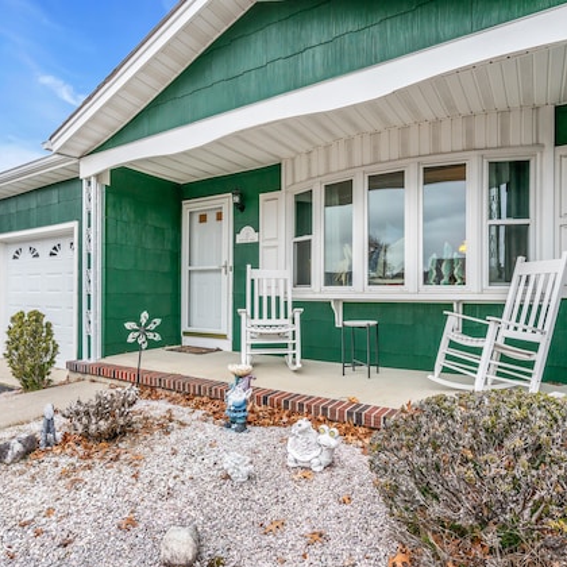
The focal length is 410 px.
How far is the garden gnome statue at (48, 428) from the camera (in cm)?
246.5
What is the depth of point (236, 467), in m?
1.976
